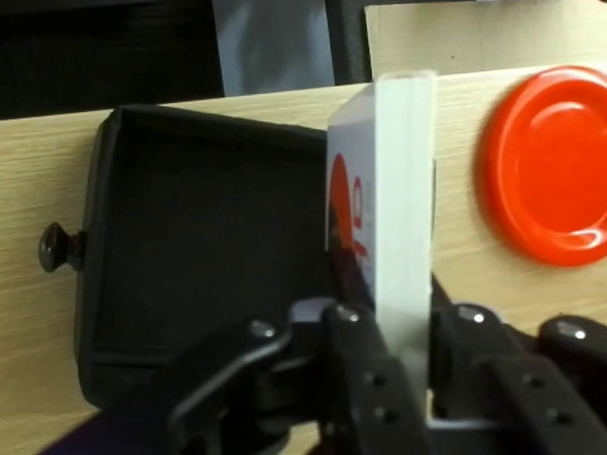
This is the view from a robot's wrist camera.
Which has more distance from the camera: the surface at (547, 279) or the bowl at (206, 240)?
the surface at (547, 279)
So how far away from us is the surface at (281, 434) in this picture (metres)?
around 0.124 m
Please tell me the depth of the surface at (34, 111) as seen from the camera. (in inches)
around 38.6 in
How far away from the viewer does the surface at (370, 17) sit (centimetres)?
around 59.6 cm
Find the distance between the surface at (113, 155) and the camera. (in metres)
around 0.308 m
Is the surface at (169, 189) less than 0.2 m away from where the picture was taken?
no
